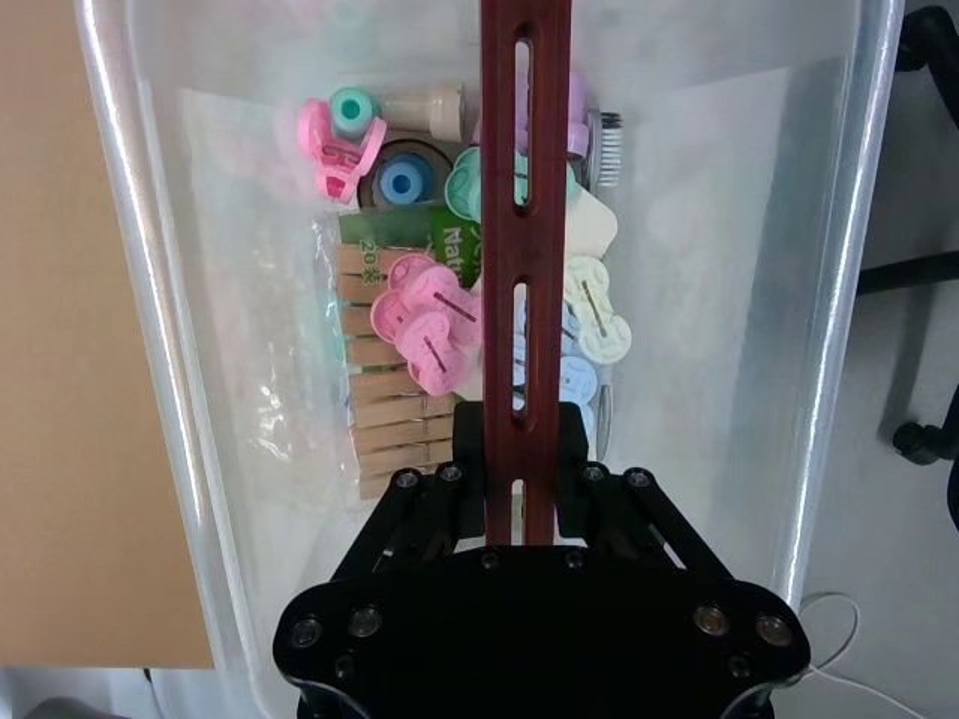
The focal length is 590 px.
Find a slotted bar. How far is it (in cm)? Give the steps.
Location: (525, 225)
Opposite edges: (484, 272), (562, 272)
Apparent span = 562 − 484 = 78 px
True span ≈ 1.9 cm
Distance from the camera = focal length × true span ÷ apparent span = 590 × 1.9 ÷ 78 = 14.4 cm
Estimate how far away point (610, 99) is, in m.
0.273
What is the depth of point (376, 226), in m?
0.284
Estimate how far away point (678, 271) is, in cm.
29.2
